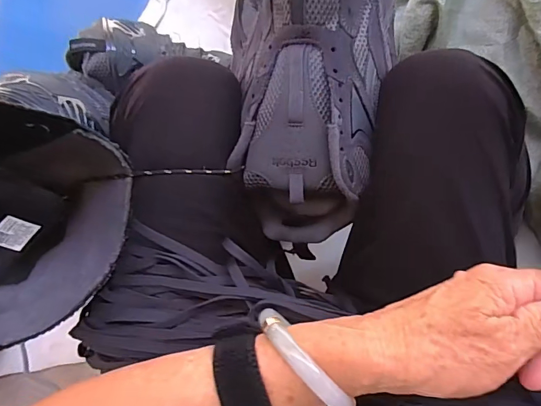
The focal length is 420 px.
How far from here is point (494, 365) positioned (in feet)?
0.584

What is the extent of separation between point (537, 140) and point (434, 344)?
0.475 m

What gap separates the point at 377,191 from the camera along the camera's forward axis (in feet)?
1.042

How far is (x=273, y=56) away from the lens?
33.4cm

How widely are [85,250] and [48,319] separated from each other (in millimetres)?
61

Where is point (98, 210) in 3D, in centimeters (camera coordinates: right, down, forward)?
(-14.4, 0.6, 37.0)

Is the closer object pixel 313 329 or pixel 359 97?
pixel 313 329

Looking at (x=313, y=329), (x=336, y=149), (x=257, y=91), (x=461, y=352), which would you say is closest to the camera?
(x=461, y=352)

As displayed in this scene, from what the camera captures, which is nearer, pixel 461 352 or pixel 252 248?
pixel 461 352

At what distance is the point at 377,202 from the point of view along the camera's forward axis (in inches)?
12.53

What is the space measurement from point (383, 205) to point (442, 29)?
0.361 metres

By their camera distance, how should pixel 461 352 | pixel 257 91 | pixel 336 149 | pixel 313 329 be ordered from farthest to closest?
pixel 257 91 > pixel 336 149 > pixel 313 329 > pixel 461 352

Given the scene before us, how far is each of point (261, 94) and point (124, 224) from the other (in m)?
0.148

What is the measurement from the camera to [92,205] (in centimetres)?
37.3

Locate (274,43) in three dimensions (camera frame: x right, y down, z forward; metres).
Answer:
(0.005, -0.128, 0.336)

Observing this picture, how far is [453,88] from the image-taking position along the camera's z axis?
0.913 feet

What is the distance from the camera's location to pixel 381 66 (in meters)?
0.338

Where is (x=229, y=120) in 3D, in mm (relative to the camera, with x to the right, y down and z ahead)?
(-32, -68, 345)

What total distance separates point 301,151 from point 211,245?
0.339ft

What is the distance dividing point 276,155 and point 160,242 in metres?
0.111

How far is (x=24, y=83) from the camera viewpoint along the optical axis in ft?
1.443

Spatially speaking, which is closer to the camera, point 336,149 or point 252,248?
point 336,149

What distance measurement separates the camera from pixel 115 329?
32.6cm
